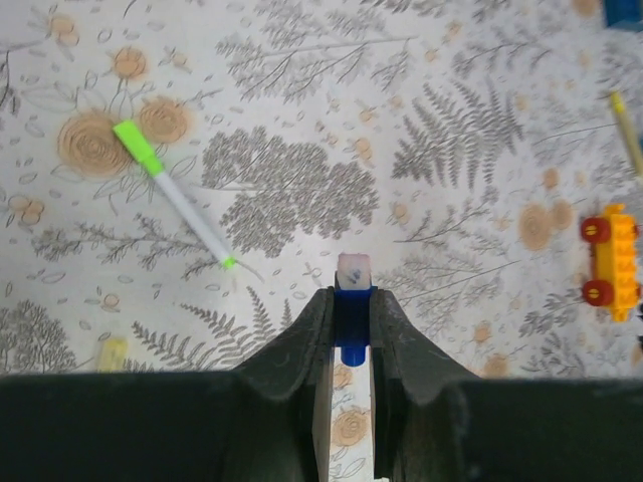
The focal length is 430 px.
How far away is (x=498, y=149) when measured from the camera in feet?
1.274

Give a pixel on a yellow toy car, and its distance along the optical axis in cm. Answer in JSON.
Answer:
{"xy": [611, 259], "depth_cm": 40.4}

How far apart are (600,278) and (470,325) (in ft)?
0.545

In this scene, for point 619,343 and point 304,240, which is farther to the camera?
point 619,343

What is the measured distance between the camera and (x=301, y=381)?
71mm

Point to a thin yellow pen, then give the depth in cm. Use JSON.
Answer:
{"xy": [626, 131], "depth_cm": 45.5}

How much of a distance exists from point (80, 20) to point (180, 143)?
0.088 metres

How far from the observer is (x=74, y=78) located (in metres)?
0.269

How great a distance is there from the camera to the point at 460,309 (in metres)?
0.363

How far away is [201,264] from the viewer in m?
0.289

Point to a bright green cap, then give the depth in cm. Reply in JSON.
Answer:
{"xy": [140, 149], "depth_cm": 26.8}

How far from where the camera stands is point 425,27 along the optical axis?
365 millimetres

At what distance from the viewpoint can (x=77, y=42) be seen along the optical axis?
0.889ft

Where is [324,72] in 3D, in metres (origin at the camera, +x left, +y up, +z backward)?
(-0.003, 0.127, -0.328)

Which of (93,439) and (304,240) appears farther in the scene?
(304,240)

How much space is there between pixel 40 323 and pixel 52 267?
3.2 cm

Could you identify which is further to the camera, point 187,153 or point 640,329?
point 640,329

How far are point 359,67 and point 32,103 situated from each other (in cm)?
21.7

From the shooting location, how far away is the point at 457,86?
37.5cm

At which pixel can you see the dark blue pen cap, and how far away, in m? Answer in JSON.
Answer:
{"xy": [353, 319], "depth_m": 0.134}

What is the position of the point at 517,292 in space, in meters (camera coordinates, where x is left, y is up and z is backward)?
(-0.185, -0.049, -0.388)
